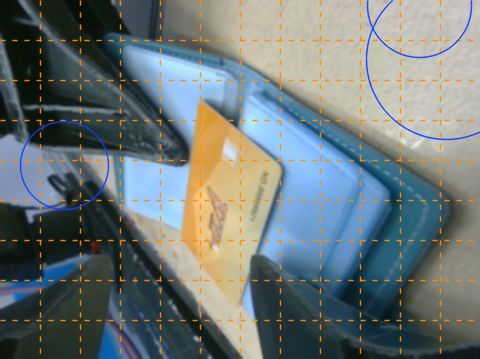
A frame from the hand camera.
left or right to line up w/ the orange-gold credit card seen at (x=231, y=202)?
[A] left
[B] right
[B]
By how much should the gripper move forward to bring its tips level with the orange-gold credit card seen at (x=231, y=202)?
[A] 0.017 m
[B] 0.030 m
[B]
